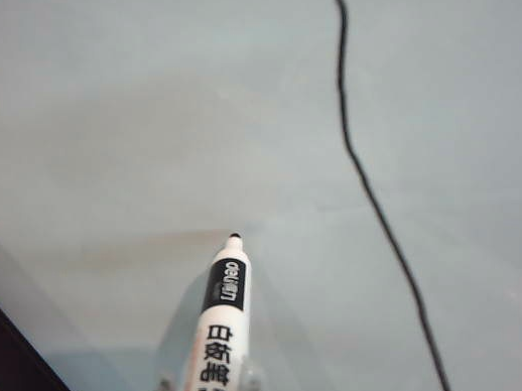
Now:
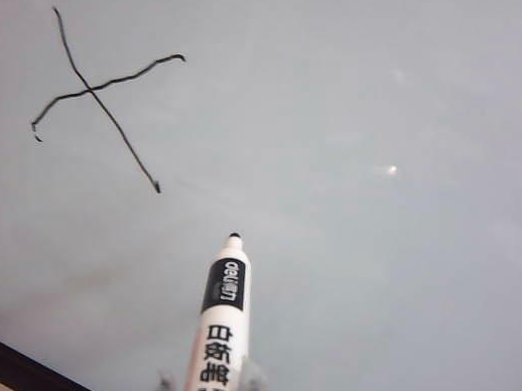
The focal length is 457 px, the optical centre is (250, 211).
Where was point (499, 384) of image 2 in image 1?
out of view
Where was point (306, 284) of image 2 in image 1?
out of view
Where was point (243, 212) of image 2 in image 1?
out of view
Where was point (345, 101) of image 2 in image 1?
out of view
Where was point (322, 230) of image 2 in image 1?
out of view
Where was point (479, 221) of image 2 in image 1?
out of view
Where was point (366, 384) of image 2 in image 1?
out of view
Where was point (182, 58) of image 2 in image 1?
out of view
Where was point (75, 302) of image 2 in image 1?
out of view
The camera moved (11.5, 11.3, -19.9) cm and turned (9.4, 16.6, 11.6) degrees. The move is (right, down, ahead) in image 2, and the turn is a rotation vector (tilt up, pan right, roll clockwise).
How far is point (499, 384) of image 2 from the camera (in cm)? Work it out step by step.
Match in image 1: out of view, so can't triangulate
Estimated depth ≈ 33.3 cm
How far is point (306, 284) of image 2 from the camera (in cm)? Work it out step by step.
Match in image 1: out of view, so can't triangulate
Estimated depth ≈ 35.0 cm
